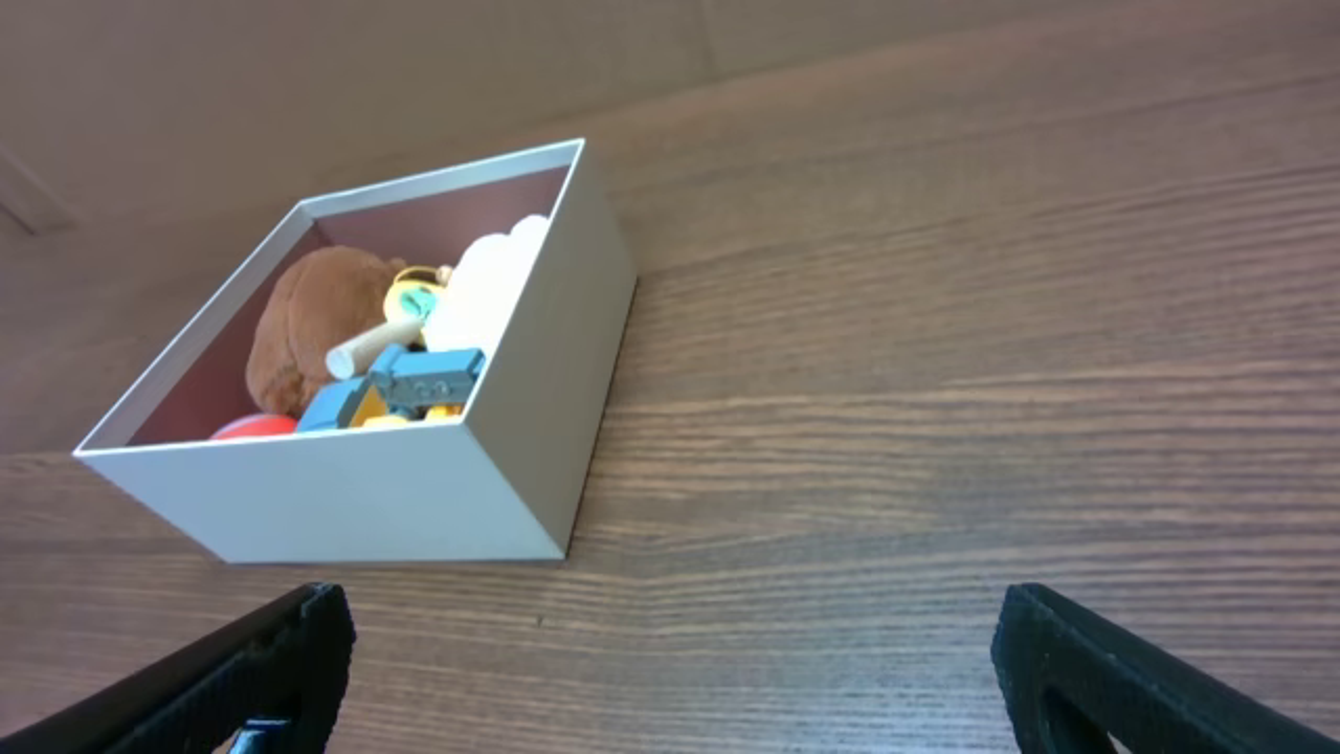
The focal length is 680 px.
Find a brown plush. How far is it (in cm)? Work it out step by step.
Position in the image: (323, 306)
Edges: (250, 393), (370, 253)
Size in pixels = √((370 − 250)² + (393 − 253)²) = 184 px
Real size ≈ 9.6 cm
Depth = focal length × real size ÷ size in pixels = 680 × 9.6 ÷ 184 = 35.5 cm
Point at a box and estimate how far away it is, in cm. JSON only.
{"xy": [457, 491], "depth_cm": 25.4}
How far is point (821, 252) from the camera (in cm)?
38.2
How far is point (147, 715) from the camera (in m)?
0.062
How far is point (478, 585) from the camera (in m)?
0.287
